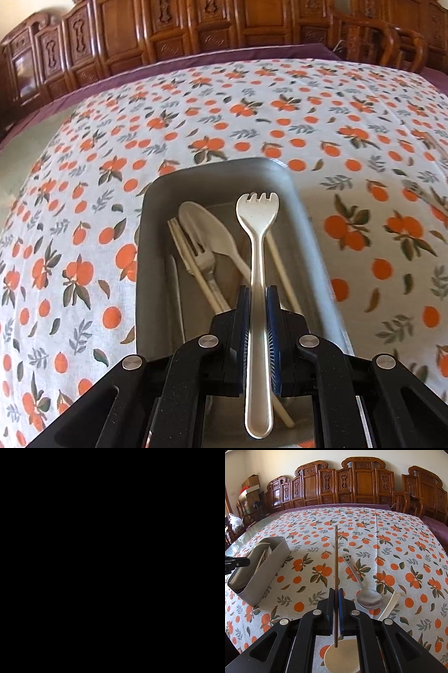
Quick one: depth of the cream plastic fork seen at (257,248) in millimeters? A rough figure will do. It's about 141 mm away.
Can you tell how far pixel (159,318) is from the camera in millimeters? A rough figure will do. I'd estimate 170 mm.
nearer the camera? the grey utensil tray seen at (315,248) or pixel (48,198) I'd say the grey utensil tray seen at (315,248).
How far apart are the cream plastic fork seen at (257,248) and the grey utensil tray seen at (315,248) in real space, point to point in millimeters? A rough figure will do. About 40 mm apart.
what is distance of pixel (215,393) to the camera
Give it in millimeters. A rough figure will do. It's about 66 mm away.
Pixel (140,159) or pixel (123,313), farther from camera? Pixel (140,159) is the farther one.
What's the distance to pixel (242,215) from the camera position in millimeters? A rough figure will do. Approximately 157 mm.
